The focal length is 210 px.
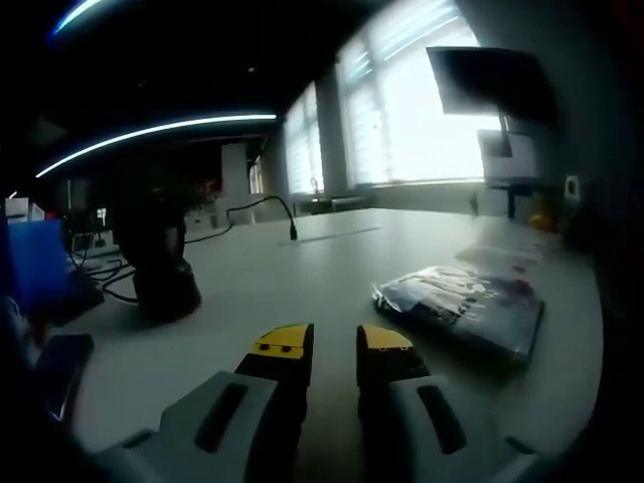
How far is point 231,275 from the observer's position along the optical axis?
1.172 feet

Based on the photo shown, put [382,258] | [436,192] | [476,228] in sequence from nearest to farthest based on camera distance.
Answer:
[382,258] → [476,228] → [436,192]

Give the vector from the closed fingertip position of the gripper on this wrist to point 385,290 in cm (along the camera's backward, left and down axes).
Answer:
(-8.0, -6.1, 0.5)

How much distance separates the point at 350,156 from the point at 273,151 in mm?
2948

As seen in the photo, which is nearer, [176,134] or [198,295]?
[198,295]

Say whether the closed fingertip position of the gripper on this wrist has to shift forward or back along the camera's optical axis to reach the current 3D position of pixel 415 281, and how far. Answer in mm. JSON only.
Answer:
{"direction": "forward", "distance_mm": 83}

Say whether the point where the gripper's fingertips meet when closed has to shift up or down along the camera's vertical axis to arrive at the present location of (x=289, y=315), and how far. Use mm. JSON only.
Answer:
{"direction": "down", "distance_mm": 32}

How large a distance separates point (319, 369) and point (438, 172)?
1592 millimetres

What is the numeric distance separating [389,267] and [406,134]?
1.621m

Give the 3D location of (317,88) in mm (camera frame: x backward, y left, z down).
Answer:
(-2577, 150, -2140)

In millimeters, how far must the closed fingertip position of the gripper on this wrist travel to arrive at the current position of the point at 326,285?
157

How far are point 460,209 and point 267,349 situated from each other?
151.1cm

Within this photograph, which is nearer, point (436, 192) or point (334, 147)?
point (436, 192)

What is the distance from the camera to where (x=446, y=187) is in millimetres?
1324

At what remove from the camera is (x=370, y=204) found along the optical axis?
2.119m

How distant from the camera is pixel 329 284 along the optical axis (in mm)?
283

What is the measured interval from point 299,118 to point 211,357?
12.892ft

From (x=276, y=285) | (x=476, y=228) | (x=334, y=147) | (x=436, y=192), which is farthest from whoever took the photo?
(x=334, y=147)

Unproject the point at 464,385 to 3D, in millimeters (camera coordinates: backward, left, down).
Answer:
(-83, -81, 90)

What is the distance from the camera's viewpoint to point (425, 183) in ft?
4.915

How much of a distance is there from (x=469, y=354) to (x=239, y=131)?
4.577 metres

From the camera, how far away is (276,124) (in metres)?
3.992

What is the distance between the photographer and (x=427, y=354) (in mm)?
122

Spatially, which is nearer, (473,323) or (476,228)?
(473,323)

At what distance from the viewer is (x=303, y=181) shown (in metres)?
3.581

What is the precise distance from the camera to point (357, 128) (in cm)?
209.7

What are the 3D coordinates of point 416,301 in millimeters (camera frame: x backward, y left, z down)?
(-171, -78, 59)
